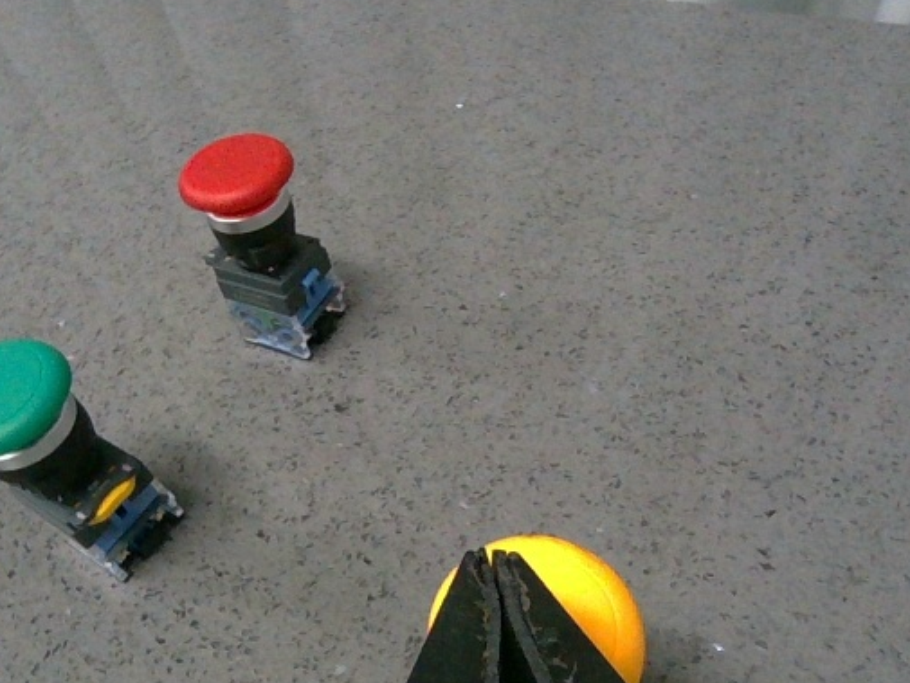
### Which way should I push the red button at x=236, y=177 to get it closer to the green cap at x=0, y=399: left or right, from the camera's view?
left

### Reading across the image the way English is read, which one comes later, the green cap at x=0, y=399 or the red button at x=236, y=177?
the red button

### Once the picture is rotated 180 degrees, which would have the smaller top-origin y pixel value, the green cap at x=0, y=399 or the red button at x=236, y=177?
the green cap

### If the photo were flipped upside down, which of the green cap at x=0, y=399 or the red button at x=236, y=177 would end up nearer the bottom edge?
the red button

